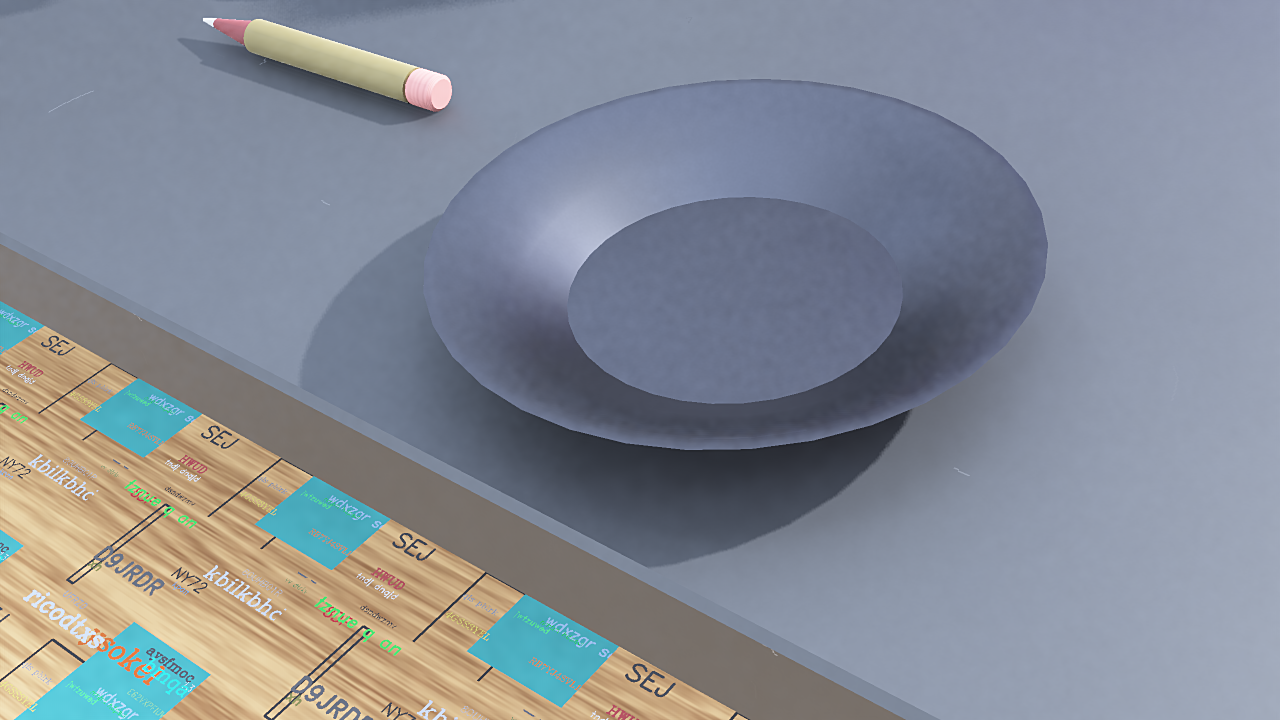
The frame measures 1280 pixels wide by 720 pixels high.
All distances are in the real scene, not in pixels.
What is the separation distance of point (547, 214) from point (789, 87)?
7.3 centimetres

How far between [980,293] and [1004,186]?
3.5 centimetres

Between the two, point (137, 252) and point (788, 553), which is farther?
point (137, 252)

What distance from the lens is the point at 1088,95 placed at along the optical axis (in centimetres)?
42.4

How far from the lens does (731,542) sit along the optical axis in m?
0.310

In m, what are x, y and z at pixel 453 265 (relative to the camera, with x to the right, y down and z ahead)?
(-0.043, -0.022, 0.360)

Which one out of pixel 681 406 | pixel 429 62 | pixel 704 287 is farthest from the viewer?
pixel 429 62

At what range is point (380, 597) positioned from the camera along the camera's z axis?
3.914 ft

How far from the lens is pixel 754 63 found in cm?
45.3

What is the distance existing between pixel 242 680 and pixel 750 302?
87.8 cm

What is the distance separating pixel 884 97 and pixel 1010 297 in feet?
0.276

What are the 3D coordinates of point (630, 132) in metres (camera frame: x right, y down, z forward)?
(-0.002, -0.058, 0.401)

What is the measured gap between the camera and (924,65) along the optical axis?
1.455ft

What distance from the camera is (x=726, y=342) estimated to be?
35.1 centimetres

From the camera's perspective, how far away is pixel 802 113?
0.400 metres

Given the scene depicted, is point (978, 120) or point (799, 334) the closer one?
point (799, 334)

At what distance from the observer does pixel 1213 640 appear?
281mm
